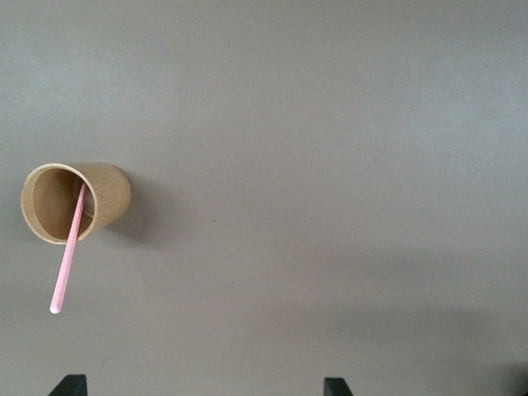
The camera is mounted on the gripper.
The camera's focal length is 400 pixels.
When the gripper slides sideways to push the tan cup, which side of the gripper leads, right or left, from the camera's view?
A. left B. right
A. left
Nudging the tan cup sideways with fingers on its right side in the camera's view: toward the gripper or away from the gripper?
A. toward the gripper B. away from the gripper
B. away from the gripper
